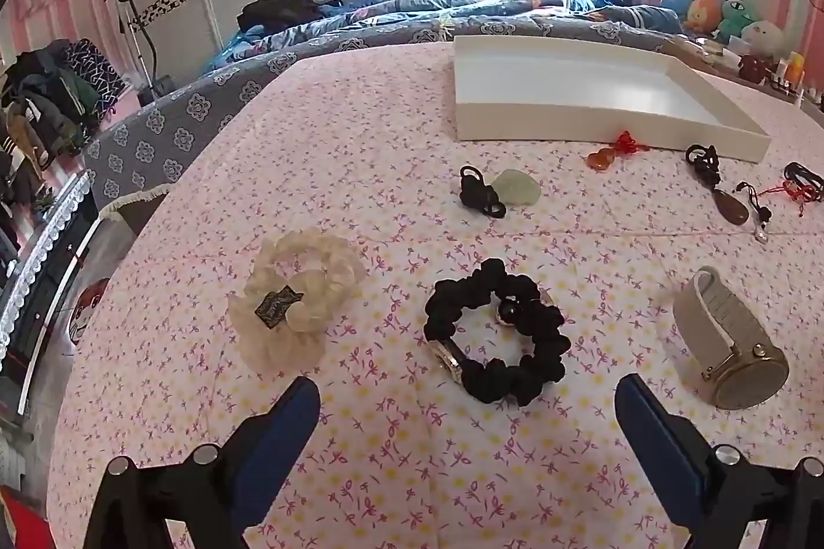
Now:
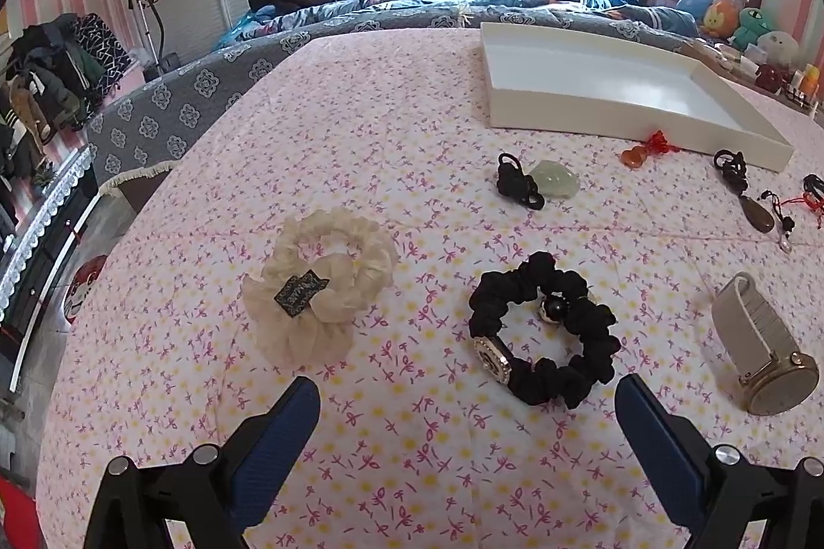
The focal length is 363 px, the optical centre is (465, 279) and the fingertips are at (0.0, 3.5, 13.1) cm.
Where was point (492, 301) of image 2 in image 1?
[444, 307]
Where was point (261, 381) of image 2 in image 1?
[246, 387]
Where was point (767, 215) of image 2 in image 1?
[741, 207]
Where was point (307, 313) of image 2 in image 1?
[283, 324]
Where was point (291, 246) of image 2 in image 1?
[268, 265]
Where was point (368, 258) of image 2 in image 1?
[333, 273]
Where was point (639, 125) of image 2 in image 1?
[606, 127]
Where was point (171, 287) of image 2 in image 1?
[167, 306]
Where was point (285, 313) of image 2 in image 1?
[265, 325]
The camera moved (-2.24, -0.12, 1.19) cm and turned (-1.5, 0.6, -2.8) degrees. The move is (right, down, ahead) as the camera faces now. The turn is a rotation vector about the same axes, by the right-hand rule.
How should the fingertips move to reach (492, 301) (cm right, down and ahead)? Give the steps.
Same point in image 1: (444, 307)
Lens distortion: small
Without the rotation = (444, 307) rotated by (1.5, -0.6, 2.8) degrees = (439, 296)
Parallax in x = 439 - 492 = -53 px
Pixels from centre = 439 - 465 = -26 px
Depth = (focal length * move right - pixels from centre * move ahead) / parallax = (363 * (-2.24) - (-26) * 1.19) / (-53) = (-813.12 - (-30.94)) / (-53) = -782.18 / (-53) = 14.8 cm
Right of the camera = (x - centre x) * depth / focal length = (492 - 465) * 14.8 / 363 = 1.1 cm
Down from the camera = (y - centre y) * depth / focal length = (301 - 279) * 14.8 / 363 = 0.9 cm
From the fingertips = (right, down, depth) - fingertips = (1.1, 0.9, 14.8) - (0.0, 3.5, 13.1) = (1.1, -2.6, 1.7) cm
If I closed now, would that point be between the fingertips? no
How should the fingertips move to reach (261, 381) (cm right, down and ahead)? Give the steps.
Same point in image 1: (246, 387)
Lens distortion: too large to triangulate
Depth by eye ~ 14.5 cm
Right of the camera ~ -9.5 cm
Down from the camera ~ 4.7 cm
From the fingertips = (right, down, depth) - fingertips = (-9.5, 4.7, 14.5) - (0.0, 3.5, 13.1) = (-9.5, 1.2, 1.4) cm
If I closed now, would that point be between the fingertips? no
